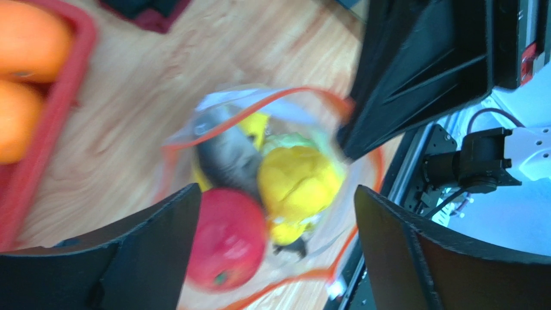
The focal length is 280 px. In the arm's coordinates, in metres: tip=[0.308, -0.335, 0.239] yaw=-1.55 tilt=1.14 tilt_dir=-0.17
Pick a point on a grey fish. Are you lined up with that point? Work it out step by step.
Grey fish: pixel (228, 155)
Where the gripper would land if lowered straight down: (242, 201)
Error right in the image ≈ -0.010 m
Error up in the image ≈ 0.036 m
Image right, in the arm's axes = (cos(yaw), sin(yaw)) = (cos(-1.55), sin(-1.55)) = (0.021, -1.000)
Image up, in the arm's axes = (-sin(yaw), cos(yaw)) = (1.000, 0.021)
Move = error right × image right + error up × image up = -0.010 × (0.021, -1.000) + 0.036 × (1.000, 0.021) = (0.036, 0.011) m
Target = tip + move = (0.308, -0.335) + (0.036, 0.011) = (0.344, -0.324) m
Distance to move = √(0.036² + 0.011²) = 0.038 m
Lined up (within 0.02 m)? 0.038 ≥ 0.02, so no
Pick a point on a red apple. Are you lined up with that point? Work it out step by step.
Red apple: pixel (228, 249)
Where the gripper would land if lowered straight down: (242, 201)
Error right in the image ≈ -0.010 m
Error up in the image ≈ -0.034 m
Image right, in the arm's axes = (cos(yaw), sin(yaw)) = (cos(-1.55), sin(-1.55)) = (0.021, -1.000)
Image up, in the arm's axes = (-sin(yaw), cos(yaw)) = (1.000, 0.021)
Move = error right × image right + error up × image up = -0.010 × (0.021, -1.000) + (-0.034) × (1.000, 0.021) = (-0.034, 0.009) m
Target = tip + move = (0.308, -0.335) + (-0.034, 0.009) = (0.274, -0.326) m
Distance to move = √((-0.034)² + 0.009²) = 0.035 m
Lined up (within 0.02 m)? 0.035 ≥ 0.02, so no
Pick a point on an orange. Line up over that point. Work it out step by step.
Orange: pixel (35, 31)
Where the gripper would land if lowered straight down: (242, 201)
Error right in the image ≈ -0.169 m
Error up in the image ≈ 0.138 m
Image right, in the arm's axes = (cos(yaw), sin(yaw)) = (cos(-1.55), sin(-1.55)) = (0.021, -1.000)
Image up, in the arm's axes = (-sin(yaw), cos(yaw)) = (1.000, 0.021)
Move = error right × image right + error up × image up = -0.169 × (0.021, -1.000) + 0.138 × (1.000, 0.021) = (0.134, 0.172) m
Target = tip + move = (0.308, -0.335) + (0.134, 0.172) = (0.442, -0.163) m
Distance to move = √(0.134² + 0.172²) = 0.218 m
Lined up to begin with (within 0.02 m)? 0.218 ≥ 0.02, so no
